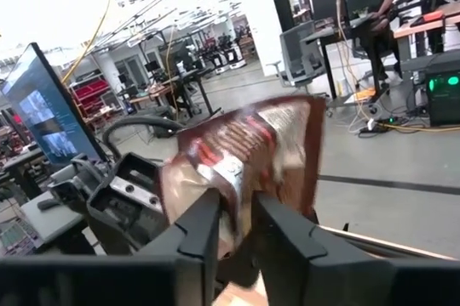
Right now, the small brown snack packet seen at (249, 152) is 2.3cm from the gripper tips.
